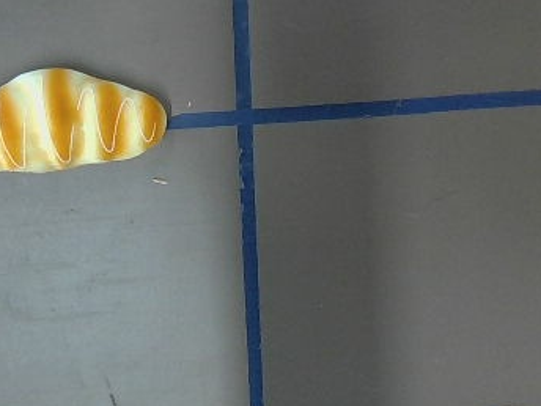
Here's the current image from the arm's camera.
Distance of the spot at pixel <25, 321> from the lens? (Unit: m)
about 0.49 m
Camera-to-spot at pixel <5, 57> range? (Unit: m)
about 0.46 m
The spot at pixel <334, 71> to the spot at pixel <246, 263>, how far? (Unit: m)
about 0.14 m
